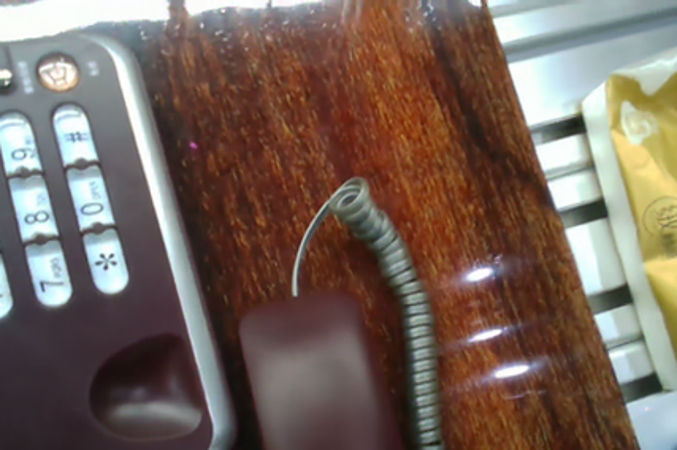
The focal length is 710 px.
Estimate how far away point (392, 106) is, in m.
0.31
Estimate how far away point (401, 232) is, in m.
0.30
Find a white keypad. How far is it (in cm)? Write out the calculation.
Position in the image: (46, 259)
Edge pixels: (42, 245), (57, 307)
Size in pixels = sqrt((57 - 42)**2 + (307 - 245)**2) = 64 px
Real size ~ 2.1 cm
Distance = focal length * real size / size in pixels = 710 * 2.1 / 64 = 23.3 cm
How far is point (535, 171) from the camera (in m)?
0.31
